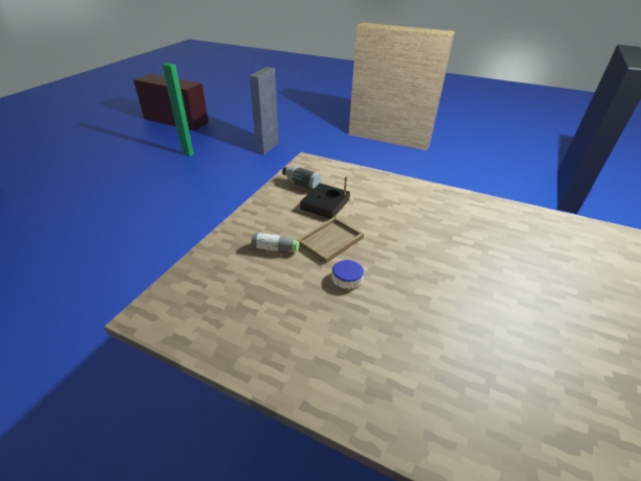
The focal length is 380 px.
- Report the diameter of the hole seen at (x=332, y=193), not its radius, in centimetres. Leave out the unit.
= 5
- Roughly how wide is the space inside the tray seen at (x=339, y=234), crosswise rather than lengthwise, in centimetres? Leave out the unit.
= 11
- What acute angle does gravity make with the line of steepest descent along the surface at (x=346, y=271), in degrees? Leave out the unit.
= 90
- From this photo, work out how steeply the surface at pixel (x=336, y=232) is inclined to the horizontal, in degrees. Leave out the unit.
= 0
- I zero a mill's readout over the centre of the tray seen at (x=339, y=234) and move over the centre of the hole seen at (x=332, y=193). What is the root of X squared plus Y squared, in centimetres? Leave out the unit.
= 22
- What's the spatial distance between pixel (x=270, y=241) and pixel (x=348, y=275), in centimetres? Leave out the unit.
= 25
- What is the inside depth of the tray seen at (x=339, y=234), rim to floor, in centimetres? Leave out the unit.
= 1
